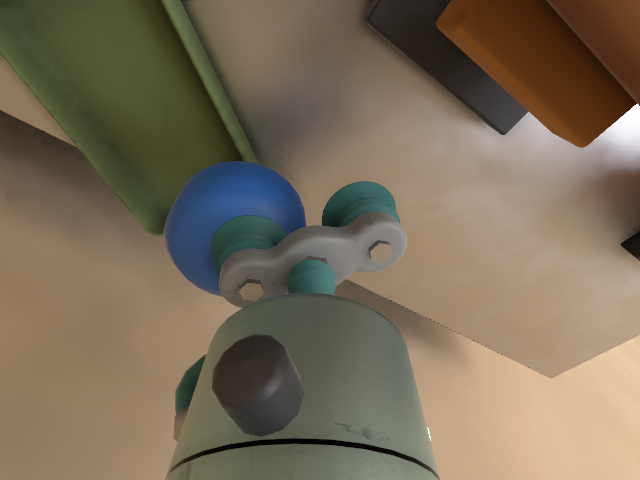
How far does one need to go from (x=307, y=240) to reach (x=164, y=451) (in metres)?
0.17

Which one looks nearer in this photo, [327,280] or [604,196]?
[327,280]

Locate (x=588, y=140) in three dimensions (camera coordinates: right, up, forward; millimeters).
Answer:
(97, 36, 113)

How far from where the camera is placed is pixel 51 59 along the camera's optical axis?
0.557 ft

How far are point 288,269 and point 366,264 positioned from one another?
0.03 metres

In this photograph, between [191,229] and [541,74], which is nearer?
[541,74]

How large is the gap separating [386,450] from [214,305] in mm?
252

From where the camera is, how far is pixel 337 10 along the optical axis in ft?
0.52

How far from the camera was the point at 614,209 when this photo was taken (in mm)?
229

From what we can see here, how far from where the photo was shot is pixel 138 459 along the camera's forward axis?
0.18m

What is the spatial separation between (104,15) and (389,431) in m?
0.22

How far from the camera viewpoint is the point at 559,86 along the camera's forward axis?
10.2cm

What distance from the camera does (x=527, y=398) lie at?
1.547 feet

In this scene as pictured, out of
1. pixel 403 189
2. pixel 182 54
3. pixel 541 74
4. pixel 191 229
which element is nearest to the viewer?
pixel 541 74

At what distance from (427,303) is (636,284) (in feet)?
0.59

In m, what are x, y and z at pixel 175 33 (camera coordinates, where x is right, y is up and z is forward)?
(-0.075, 0.108, 0.162)

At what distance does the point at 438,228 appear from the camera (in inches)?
9.43

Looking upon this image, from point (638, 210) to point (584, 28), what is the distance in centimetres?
23.4

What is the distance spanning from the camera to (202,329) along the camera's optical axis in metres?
0.25

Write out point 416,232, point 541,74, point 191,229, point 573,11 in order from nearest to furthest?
point 573,11 → point 541,74 → point 191,229 → point 416,232

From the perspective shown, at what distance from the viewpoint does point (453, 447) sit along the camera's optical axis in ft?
1.04

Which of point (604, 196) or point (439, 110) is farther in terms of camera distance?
point (604, 196)

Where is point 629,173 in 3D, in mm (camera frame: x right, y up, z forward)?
(210, 45, 212)
